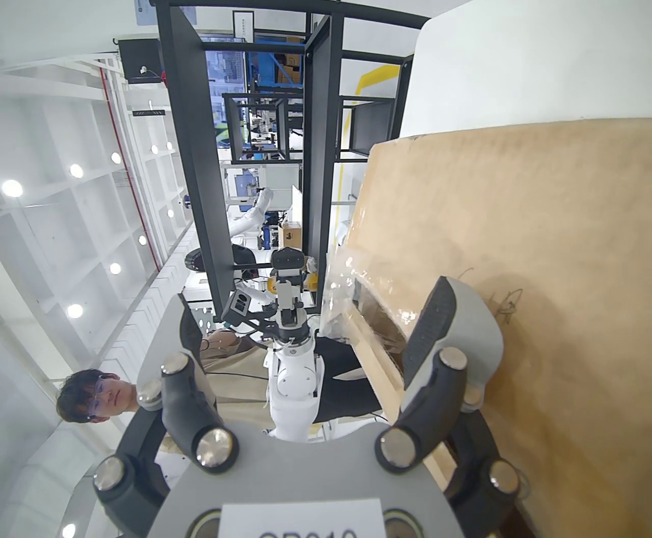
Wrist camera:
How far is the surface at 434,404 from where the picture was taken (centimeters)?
6.8 centimeters

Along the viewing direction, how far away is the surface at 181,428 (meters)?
0.066 meters

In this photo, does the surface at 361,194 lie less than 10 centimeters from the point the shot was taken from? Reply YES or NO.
NO

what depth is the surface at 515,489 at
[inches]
2.5 inches

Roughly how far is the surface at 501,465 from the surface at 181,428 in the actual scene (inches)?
3.5 inches

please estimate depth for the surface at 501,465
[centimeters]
6.8 centimeters

